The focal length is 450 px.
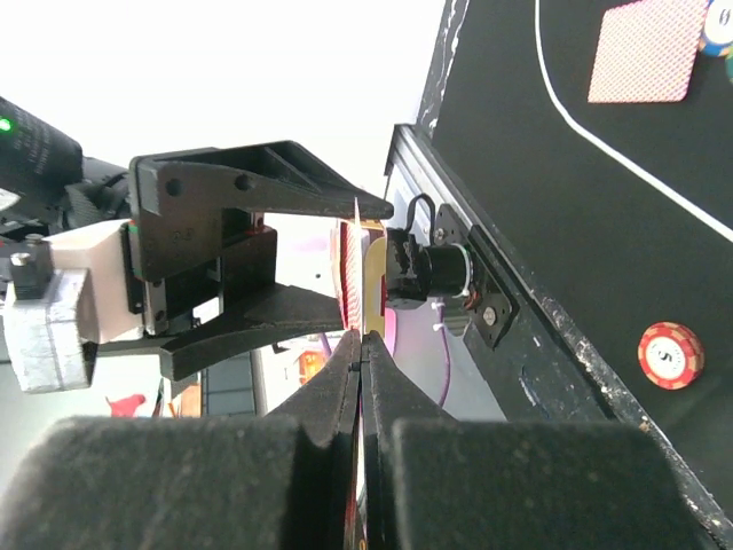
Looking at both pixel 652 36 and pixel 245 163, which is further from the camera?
pixel 652 36

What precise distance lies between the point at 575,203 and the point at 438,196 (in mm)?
263

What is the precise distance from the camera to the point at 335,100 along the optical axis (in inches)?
26.73

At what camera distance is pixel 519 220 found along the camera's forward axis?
0.447 metres

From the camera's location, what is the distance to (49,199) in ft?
0.765

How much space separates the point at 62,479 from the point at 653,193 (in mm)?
355

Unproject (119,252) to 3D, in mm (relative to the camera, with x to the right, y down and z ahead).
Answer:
(-118, -13, 212)

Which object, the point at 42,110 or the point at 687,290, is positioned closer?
the point at 687,290

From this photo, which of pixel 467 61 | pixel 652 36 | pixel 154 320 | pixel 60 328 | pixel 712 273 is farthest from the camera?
pixel 467 61

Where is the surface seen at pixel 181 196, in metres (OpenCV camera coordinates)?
(-0.084, -0.038, 0.202)

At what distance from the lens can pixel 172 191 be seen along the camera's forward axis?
201 mm

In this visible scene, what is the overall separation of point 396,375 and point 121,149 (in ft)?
2.264

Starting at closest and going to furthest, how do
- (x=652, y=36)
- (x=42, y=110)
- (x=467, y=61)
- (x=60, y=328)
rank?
(x=60, y=328)
(x=652, y=36)
(x=467, y=61)
(x=42, y=110)

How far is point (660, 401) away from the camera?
0.306 m

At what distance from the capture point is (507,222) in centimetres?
46.6

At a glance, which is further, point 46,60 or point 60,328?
point 46,60

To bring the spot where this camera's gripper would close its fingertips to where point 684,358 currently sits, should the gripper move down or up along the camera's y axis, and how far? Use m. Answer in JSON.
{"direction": "down", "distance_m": 0.029}

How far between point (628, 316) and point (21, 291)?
0.361 m

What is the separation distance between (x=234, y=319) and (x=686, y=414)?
29.2cm

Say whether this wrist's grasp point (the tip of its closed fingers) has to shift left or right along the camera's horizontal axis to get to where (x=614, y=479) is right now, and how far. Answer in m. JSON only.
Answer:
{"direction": "right", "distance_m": 0.019}

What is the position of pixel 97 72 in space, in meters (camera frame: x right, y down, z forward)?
(-0.348, -0.267, 0.574)

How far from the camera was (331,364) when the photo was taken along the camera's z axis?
0.108m

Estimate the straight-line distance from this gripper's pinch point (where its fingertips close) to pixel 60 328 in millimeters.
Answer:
118

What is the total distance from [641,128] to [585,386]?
0.681 ft

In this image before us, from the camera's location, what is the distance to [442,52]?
58.2 cm

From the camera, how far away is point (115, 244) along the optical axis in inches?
8.19

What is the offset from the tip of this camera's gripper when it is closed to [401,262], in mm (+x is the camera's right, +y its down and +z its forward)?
(38, -37, 327)
